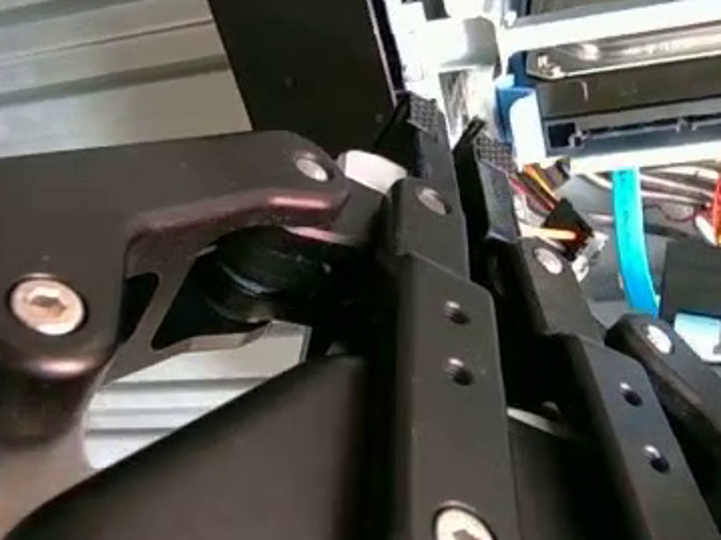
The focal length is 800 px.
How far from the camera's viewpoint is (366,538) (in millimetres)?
67

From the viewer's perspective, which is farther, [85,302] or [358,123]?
[358,123]

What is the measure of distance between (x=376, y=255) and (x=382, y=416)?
0.034 m

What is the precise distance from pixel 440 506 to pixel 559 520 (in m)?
0.021

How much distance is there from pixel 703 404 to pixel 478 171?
0.190 feet

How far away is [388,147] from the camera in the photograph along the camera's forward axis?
0.151 meters

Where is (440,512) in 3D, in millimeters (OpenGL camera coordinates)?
(7, -20, -66)

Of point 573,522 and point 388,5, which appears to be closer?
point 573,522

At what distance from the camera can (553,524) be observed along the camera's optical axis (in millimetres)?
80

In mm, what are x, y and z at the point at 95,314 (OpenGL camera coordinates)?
(-24, -4, -73)

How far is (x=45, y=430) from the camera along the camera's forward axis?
0.071 metres

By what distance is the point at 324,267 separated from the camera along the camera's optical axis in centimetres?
11.2

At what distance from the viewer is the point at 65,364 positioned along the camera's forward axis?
2.65 inches

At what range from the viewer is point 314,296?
0.113 meters

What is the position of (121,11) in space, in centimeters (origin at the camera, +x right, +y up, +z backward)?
(-11.1, 12.1, -36.6)

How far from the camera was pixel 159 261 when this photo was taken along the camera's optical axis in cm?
9.2

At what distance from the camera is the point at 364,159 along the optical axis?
5.16 inches

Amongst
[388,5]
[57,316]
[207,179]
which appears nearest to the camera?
[57,316]

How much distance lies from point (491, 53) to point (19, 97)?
1.009 feet

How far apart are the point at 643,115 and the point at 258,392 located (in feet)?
0.446

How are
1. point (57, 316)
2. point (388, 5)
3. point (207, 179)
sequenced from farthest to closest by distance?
point (388, 5)
point (207, 179)
point (57, 316)

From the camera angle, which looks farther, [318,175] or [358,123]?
[358,123]

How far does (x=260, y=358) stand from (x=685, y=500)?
411 millimetres
